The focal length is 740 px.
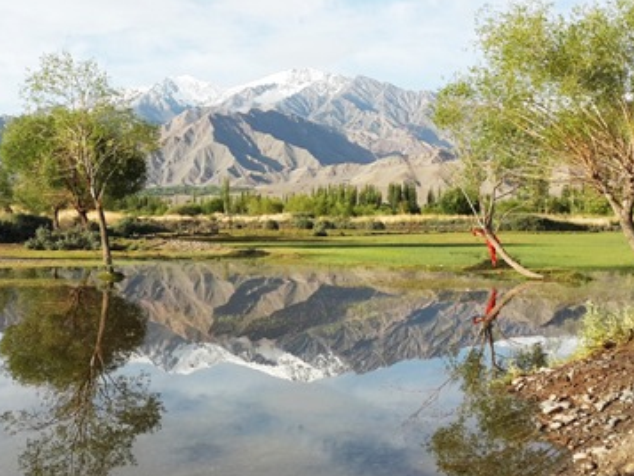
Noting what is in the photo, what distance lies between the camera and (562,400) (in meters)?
16.6

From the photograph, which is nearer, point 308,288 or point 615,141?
point 615,141

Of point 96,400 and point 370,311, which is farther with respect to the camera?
point 370,311

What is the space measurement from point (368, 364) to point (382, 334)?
5.07 meters

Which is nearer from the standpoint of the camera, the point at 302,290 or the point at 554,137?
the point at 554,137

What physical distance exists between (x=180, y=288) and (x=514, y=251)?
31.0m

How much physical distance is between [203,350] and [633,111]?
19.6 meters

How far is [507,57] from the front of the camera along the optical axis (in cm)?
3098

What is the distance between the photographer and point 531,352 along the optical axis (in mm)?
23613

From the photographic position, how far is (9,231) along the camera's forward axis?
244 feet

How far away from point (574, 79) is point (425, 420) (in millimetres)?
17987

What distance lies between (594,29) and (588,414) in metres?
19.3

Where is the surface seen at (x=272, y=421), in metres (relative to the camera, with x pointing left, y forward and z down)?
(0.99, 16.28, 4.01)

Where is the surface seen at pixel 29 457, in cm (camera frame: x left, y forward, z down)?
(530, 1322, 406)

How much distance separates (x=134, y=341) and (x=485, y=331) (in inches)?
501

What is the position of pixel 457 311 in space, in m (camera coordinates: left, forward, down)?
(-5.96, 33.13, 3.17)

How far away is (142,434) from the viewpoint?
1491cm

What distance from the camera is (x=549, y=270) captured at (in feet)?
150

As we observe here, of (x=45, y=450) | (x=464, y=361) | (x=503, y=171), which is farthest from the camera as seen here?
(x=503, y=171)

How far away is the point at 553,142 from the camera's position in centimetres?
3241

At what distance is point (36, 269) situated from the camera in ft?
159

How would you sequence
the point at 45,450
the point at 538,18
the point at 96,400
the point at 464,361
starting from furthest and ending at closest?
the point at 538,18
the point at 464,361
the point at 96,400
the point at 45,450

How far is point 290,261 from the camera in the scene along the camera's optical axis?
181 ft
